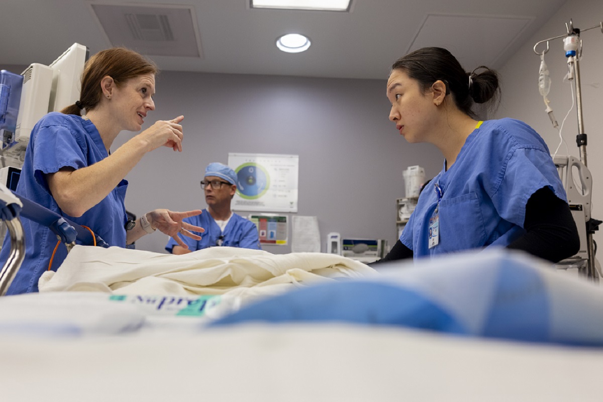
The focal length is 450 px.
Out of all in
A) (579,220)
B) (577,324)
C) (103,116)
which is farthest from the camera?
(579,220)

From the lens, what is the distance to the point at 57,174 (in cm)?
108

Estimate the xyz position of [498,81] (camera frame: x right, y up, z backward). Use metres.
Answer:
(0.65, 0.40, -1.49)

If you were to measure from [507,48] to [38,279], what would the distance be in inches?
142

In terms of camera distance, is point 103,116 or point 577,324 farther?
point 103,116

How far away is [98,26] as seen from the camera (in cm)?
328

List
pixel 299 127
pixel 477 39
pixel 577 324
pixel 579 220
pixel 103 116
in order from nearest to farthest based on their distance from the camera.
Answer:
pixel 577 324 < pixel 103 116 < pixel 579 220 < pixel 477 39 < pixel 299 127

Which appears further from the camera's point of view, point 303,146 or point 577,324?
point 303,146

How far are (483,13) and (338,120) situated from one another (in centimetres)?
143

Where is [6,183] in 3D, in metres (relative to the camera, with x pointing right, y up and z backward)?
(-0.96, 0.06, -1.46)

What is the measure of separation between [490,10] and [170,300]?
3.22 metres

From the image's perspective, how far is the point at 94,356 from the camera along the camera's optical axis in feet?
0.67

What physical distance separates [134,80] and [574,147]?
2.74 metres

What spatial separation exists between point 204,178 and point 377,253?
1523mm

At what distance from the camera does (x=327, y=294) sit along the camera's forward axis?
25 cm

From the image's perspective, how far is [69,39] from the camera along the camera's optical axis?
11.5ft

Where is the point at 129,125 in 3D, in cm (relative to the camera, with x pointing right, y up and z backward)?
(-54, 24, -142)

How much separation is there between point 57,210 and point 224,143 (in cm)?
281

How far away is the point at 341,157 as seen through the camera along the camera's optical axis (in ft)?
12.9

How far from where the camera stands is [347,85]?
13.3 ft

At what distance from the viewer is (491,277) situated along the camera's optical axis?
0.77 feet

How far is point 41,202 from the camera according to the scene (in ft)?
3.73

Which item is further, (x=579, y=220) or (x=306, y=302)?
(x=579, y=220)
